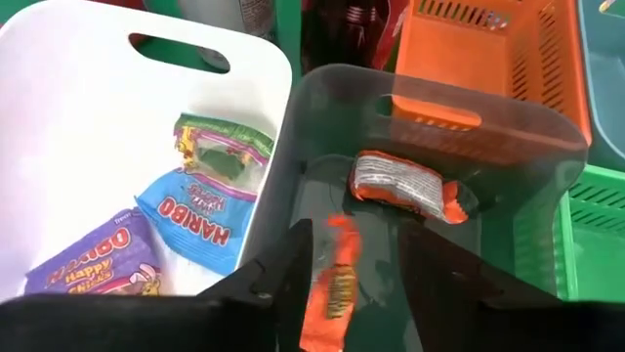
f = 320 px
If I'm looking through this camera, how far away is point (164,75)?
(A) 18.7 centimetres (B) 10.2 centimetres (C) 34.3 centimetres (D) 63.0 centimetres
A
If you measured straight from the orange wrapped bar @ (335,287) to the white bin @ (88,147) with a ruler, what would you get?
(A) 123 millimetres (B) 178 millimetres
B
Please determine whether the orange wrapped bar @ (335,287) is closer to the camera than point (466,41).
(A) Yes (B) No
A
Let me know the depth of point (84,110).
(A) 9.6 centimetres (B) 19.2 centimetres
B
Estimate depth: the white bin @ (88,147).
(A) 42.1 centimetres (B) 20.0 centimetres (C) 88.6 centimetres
B
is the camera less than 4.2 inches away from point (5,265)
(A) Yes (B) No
B
